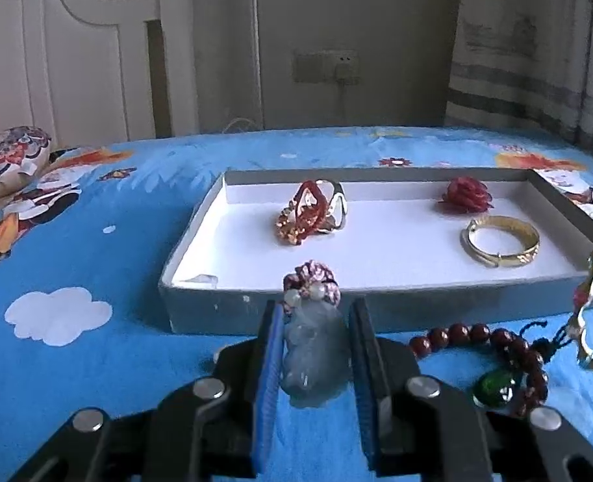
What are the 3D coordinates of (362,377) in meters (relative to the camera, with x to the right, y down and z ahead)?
(0.015, 0.031, 0.086)

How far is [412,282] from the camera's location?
24.8 cm

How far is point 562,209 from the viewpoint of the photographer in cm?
28.4

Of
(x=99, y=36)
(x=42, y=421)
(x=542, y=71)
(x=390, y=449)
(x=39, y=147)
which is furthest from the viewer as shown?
(x=99, y=36)

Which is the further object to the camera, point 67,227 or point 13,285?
point 67,227

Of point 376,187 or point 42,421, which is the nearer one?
point 42,421

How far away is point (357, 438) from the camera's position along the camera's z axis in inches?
6.16

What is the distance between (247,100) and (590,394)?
3.311ft

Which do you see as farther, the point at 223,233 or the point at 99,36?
the point at 99,36

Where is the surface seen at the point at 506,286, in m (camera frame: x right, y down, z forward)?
(0.112, 0.026, 0.193)

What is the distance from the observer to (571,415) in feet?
0.477

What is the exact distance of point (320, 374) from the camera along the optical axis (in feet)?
0.348

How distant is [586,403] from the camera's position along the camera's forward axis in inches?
5.84

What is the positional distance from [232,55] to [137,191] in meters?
0.694

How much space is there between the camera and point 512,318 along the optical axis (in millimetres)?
207

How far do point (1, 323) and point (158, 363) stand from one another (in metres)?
0.132

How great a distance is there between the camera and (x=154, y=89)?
0.969 metres

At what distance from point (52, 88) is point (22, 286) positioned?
0.958 metres

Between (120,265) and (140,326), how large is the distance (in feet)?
0.257

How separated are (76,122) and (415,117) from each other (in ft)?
3.183

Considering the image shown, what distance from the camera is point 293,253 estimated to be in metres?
0.286

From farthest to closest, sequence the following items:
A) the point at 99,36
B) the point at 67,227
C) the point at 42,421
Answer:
the point at 99,36
the point at 67,227
the point at 42,421

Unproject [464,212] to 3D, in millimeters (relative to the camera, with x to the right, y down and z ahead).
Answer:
(146, -24, 326)
